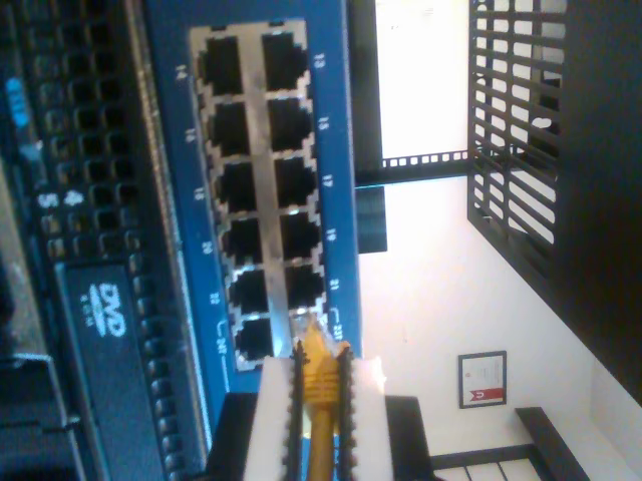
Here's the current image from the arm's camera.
Tell me which of the port at (295, 179) and the small framed certificate at (483, 371) is more distant from the lens.
=> the small framed certificate
I'm wondering whether the small framed certificate at (483, 371) is less wide than 0.16 metres. Yes or no?
=> no
Please determine how far apart the port at (295, 179) and the small framed certificate at (483, 371) are.
=> 3.86 metres
